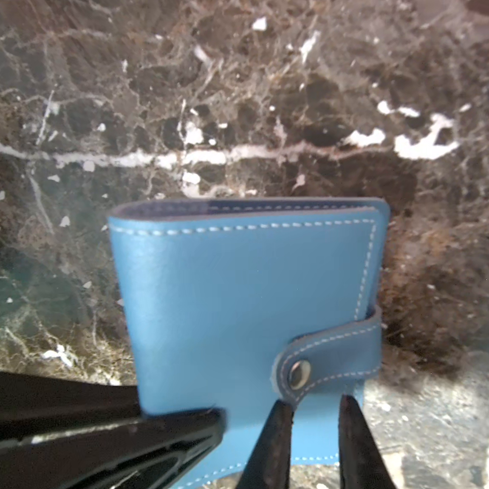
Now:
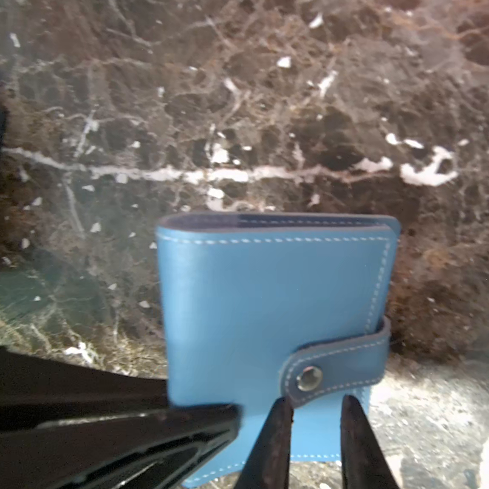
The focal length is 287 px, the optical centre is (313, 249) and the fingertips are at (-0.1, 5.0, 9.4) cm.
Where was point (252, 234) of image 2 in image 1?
[221, 221]
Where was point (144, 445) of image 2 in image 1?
[113, 461]
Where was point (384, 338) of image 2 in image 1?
[375, 325]
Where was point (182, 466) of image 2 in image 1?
[161, 477]
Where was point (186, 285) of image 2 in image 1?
[149, 282]
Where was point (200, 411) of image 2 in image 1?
[176, 419]
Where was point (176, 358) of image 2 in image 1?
[145, 363]
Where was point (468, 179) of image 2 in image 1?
[471, 149]
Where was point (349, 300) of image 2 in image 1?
[336, 289]
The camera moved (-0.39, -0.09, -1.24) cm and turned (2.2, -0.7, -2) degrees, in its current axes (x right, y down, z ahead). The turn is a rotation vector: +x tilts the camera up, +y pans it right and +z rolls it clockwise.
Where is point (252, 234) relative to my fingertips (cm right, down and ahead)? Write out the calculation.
In image 1: (221, 221)
Lens distortion: small
With the camera's turn undone = (221, 221) rotated by (-2.2, 0.7, 2) degrees = (226, 229)
Parallax in x = 226 - 252 = -26 px
Pixels from centre = 226 - 313 = -87 px
Depth = (focal length * move right - pixels from centre * move ahead) / parallax = (287 * (-0.39) - (-87) * (-1.24)) / (-26) = (-111.93 - 107.88) / (-26) = -219.81 / (-26) = 8.5 cm
Right of the camera = (x - centre x) * depth / focal length = (252 - 313) * 8.5 / 287 = -1.8 cm
Down from the camera = (y - centre y) * depth / focal length = (234 - 249) * 8.5 / 287 = -0.4 cm
From the fingertips = (right, down, depth) - fingertips = (-1.8, -0.4, 8.5) - (-0.1, 5.0, 9.4) = (-1.7, -5.4, -0.9) cm
Between the fingers? no
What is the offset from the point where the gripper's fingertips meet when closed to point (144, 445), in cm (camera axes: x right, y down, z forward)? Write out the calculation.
In image 1: (113, 461)
Lens distortion: small
With the camera's turn undone = (113, 461) rotated by (-2.2, 0.7, 2) degrees = (105, 469)
Parallax in x = 105 - 144 = -39 px
Pixels from centre = 105 - 313 = -208 px
Depth = (focal length * move right - pixels from centre * move ahead) / parallax = (287 * (-0.39) - (-208) * (-1.24)) / (-39) = (-111.93 - 257.92) / (-39) = -369.85 / (-39) = 9.5 cm
Right of the camera ~ -5.7 cm
Down from the camera ~ 6.1 cm
From the fingertips = (right, down, depth) - fingertips = (-5.7, 6.1, 9.5) - (-0.1, 5.0, 9.4) = (-5.6, 1.1, 0.1) cm
Between the fingers? no
